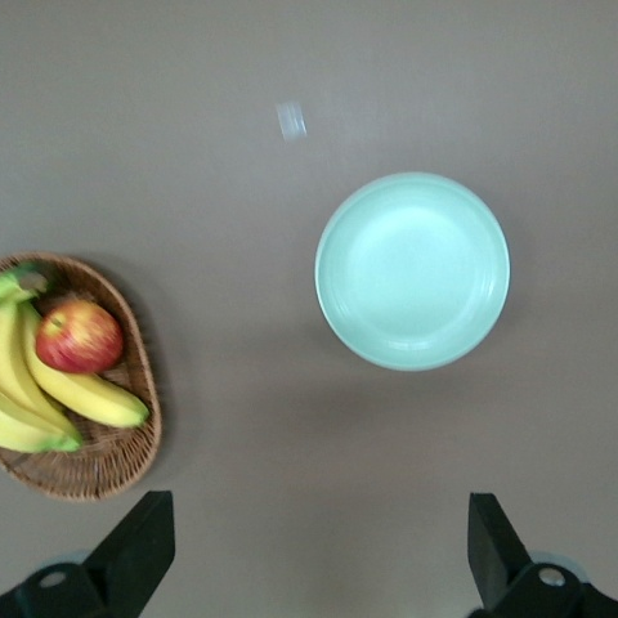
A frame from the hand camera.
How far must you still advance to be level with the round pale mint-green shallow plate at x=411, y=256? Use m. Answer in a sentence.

The round pale mint-green shallow plate at x=411, y=256 lies ahead of the gripper tips, along the gripper axis, by 0.370 metres.

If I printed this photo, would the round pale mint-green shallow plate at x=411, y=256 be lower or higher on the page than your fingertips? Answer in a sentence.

The round pale mint-green shallow plate at x=411, y=256 is higher in the photo.

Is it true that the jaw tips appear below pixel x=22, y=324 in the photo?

Yes.

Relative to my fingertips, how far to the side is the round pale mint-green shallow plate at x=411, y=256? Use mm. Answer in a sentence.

Lining my fingers up with the round pale mint-green shallow plate at x=411, y=256 takes a sideways move of 70 millimetres right.

